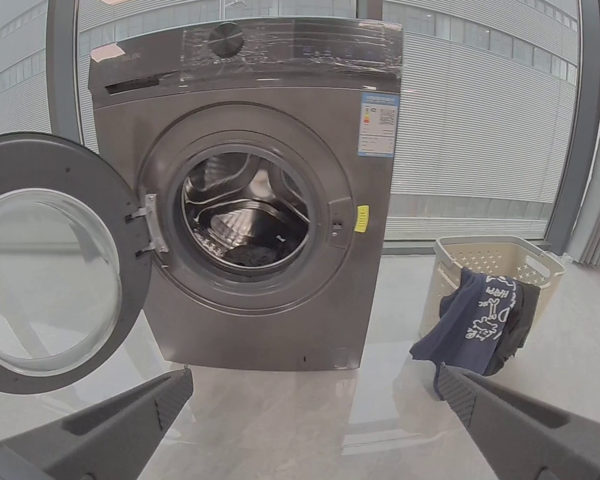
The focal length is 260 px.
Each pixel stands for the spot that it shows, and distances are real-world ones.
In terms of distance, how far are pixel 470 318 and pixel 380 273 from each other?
67.4cm

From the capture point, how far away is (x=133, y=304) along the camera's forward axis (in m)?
0.480

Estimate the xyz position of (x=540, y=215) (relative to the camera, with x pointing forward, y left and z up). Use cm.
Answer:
(135.0, -162.4, 16.7)

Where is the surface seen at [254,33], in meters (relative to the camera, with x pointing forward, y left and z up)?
(0.353, 0.076, 0.334)

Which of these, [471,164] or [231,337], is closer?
[231,337]

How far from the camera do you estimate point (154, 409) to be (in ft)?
0.226

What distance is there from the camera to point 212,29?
350 mm

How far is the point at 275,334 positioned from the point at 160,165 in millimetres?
467

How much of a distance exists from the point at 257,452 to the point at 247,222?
2.015 ft

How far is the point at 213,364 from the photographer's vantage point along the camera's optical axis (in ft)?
2.278

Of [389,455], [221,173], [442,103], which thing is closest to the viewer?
[389,455]

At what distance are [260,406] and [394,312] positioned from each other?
0.590 metres

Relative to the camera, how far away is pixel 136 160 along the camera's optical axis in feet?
1.485

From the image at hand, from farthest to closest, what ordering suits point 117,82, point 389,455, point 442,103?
point 442,103
point 389,455
point 117,82

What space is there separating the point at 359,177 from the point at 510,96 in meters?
1.339

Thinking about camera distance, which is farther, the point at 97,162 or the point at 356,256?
the point at 356,256

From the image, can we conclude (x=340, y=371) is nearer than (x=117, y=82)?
No

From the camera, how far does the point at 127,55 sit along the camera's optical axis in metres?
0.358

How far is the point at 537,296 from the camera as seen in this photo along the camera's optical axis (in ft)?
1.665

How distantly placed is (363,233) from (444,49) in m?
1.150

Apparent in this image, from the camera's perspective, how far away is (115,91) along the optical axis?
1.271 ft

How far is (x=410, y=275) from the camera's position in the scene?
116.1 cm

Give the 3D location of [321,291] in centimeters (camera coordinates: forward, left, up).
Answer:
(56.9, -4.7, -11.3)
